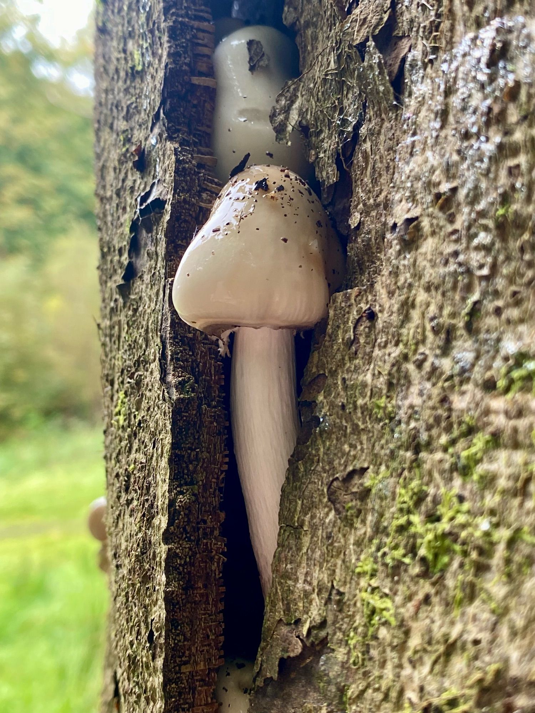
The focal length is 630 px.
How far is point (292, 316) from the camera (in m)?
0.096
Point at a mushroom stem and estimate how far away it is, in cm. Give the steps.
Location: (262, 429)
Edge pixels: (264, 326), (264, 596)
Apparent span = 596 - 326 = 270 px
True span: about 5.0 cm
Distance from the camera = focal length * true span / apparent span = 630 * 5.0 / 270 = 11.7 cm
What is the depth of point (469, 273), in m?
0.077
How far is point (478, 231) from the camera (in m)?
0.076
